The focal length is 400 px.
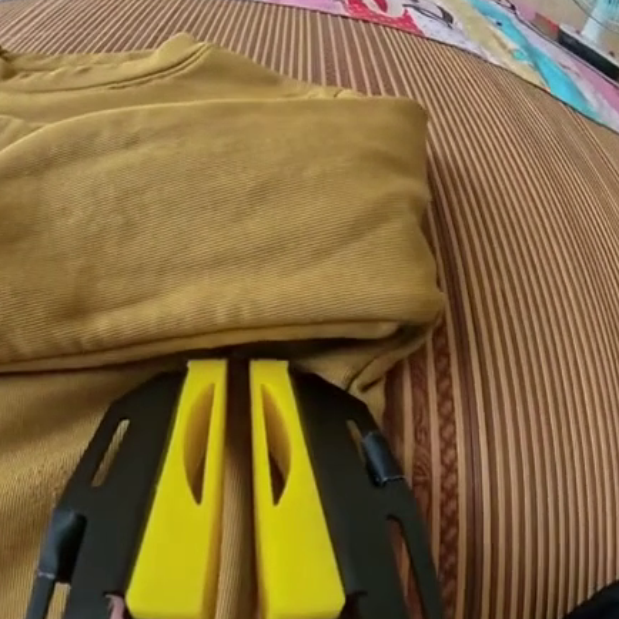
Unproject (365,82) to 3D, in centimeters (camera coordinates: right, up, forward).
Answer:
(5.9, 21.3, 35.2)

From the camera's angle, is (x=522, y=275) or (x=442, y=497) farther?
(x=522, y=275)

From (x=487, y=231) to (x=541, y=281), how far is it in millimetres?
48

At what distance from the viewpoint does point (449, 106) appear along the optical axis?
370 millimetres

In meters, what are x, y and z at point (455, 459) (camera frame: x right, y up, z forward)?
(0.064, -0.061, 0.158)

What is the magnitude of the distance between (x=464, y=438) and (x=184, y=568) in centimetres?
14.1

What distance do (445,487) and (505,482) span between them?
0.108 ft

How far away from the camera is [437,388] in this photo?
176 millimetres

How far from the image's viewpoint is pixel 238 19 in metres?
0.395

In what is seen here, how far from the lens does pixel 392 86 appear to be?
1.183 ft

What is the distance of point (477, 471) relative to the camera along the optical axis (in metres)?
0.158

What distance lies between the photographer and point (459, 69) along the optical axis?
45.0 centimetres

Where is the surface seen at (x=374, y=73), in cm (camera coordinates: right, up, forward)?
(7.1, 23.4, 36.9)

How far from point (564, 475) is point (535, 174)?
0.905ft

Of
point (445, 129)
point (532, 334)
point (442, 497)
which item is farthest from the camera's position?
point (445, 129)

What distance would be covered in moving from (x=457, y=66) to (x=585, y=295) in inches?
13.82

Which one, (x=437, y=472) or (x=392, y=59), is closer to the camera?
(x=437, y=472)

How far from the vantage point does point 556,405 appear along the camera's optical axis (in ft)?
0.627

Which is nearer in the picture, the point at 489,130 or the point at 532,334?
the point at 532,334

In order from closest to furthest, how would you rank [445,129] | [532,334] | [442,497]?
1. [442,497]
2. [532,334]
3. [445,129]

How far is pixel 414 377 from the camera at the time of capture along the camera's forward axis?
0.576 ft

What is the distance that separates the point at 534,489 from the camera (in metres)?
0.160

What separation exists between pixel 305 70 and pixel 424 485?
0.347 m
